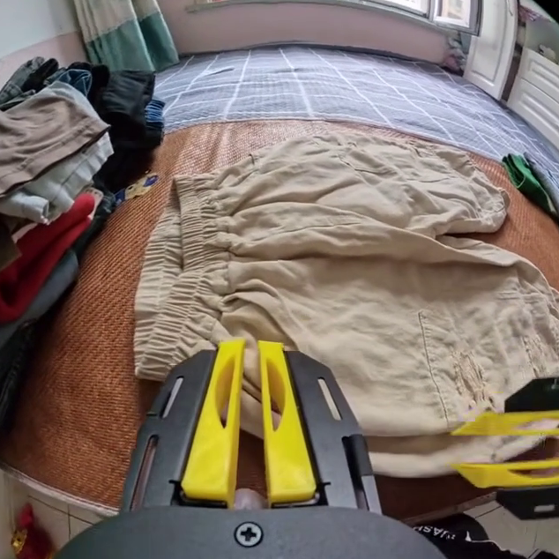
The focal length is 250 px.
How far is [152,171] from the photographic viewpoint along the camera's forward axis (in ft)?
2.53

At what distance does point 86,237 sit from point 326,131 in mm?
915

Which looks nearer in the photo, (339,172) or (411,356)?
(411,356)

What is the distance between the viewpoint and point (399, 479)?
30.1 cm

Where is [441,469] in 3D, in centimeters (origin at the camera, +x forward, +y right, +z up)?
(27.3, 27.6, -27.9)

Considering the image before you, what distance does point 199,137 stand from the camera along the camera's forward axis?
0.88 metres

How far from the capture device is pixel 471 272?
0.50 meters

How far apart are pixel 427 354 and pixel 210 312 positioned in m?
0.39

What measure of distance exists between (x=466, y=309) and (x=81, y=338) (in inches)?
32.23

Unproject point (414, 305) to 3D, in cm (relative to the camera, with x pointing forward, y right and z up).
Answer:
(44.2, 26.0, -3.8)

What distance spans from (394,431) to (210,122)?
4.014ft

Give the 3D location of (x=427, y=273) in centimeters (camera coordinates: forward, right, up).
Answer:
(49.1, 31.4, 2.7)

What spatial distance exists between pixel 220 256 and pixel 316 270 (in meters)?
0.19

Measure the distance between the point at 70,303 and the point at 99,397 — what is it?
0.845ft

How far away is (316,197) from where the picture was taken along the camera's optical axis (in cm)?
59.1

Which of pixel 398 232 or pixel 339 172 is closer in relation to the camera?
pixel 398 232

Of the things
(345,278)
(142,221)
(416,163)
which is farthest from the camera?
(416,163)

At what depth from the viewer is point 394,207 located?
584 mm

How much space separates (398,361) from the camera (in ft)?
1.24

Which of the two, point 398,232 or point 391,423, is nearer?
point 391,423

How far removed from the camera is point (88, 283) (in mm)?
497

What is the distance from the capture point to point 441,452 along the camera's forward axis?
0.29m

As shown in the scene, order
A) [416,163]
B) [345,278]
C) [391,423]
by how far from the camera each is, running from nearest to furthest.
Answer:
1. [391,423]
2. [345,278]
3. [416,163]
